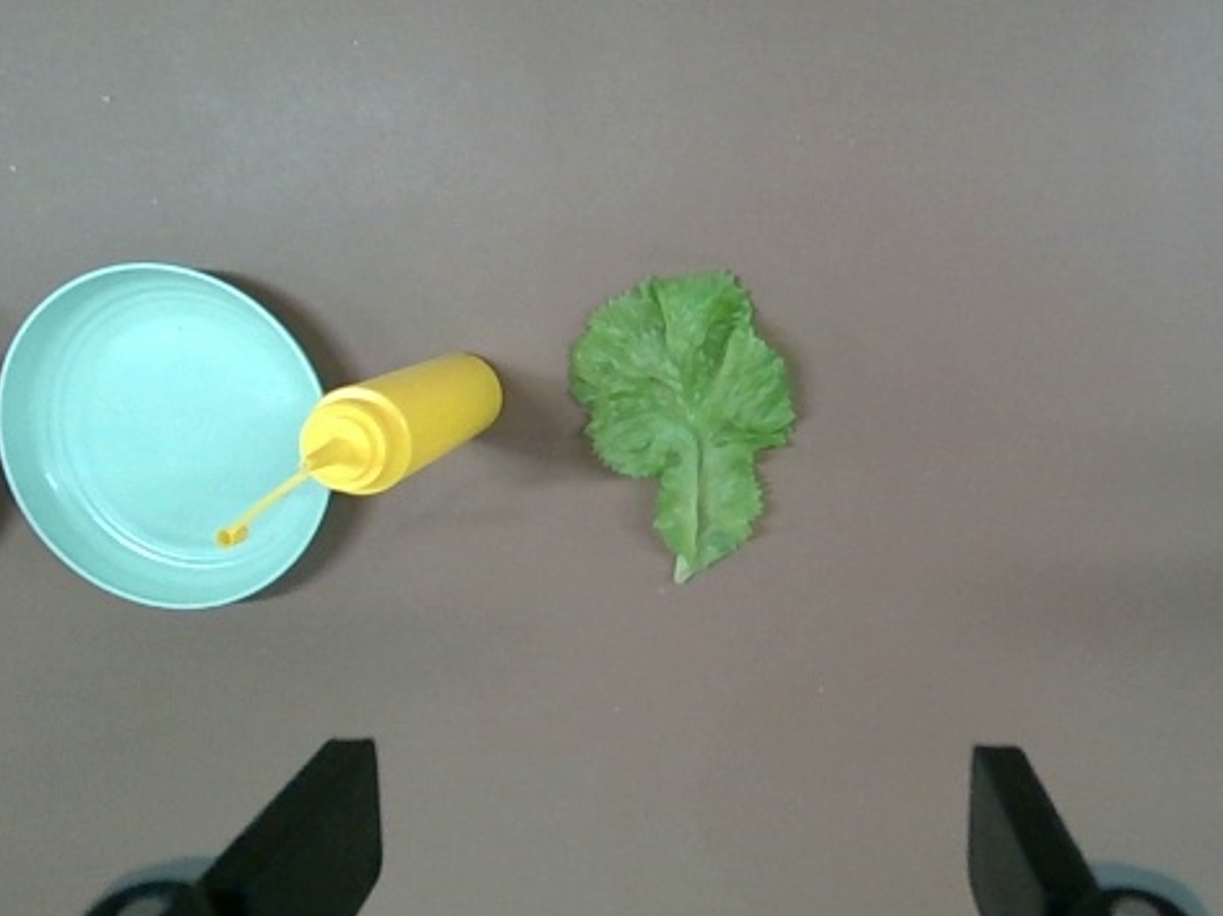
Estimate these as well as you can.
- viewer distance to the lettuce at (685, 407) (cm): 54.5
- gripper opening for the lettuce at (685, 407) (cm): 11.2
